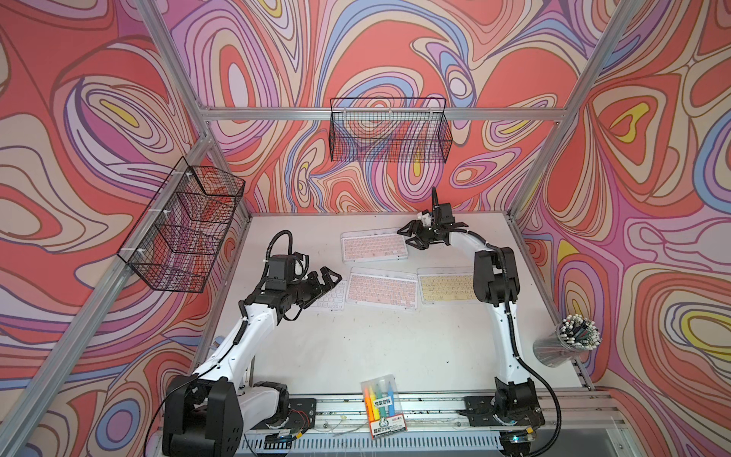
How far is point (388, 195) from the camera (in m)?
1.199
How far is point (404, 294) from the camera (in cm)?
97.7
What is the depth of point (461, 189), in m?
1.178
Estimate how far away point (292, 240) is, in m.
0.740
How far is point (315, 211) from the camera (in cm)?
125.4
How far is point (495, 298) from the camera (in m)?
0.667
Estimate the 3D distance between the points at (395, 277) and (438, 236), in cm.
22.4
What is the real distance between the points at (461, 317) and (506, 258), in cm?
31.9
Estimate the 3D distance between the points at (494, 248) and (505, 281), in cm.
13.3
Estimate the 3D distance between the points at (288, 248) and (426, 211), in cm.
56.1
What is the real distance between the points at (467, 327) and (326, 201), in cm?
74.5
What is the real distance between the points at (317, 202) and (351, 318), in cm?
54.3
